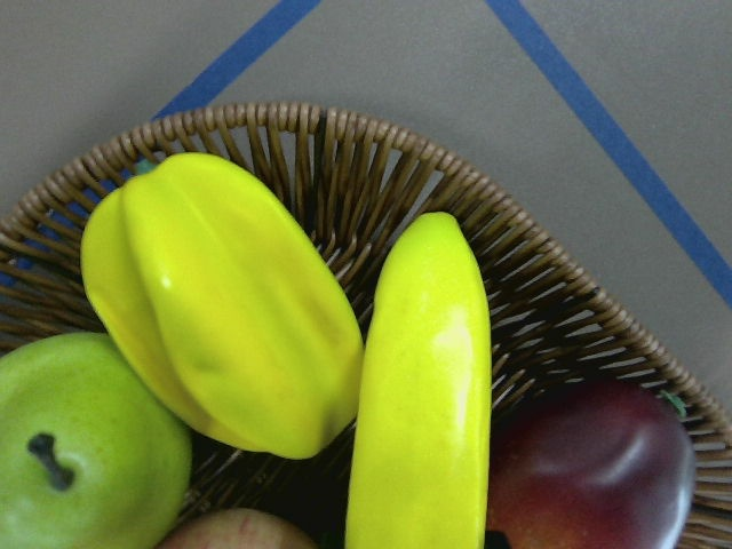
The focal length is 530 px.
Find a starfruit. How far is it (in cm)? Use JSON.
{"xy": [212, 291], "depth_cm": 13.5}
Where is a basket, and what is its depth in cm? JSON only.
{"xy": [351, 174], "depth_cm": 18.3}
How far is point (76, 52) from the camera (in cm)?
20.3
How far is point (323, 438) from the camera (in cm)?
15.4
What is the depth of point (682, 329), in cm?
22.6
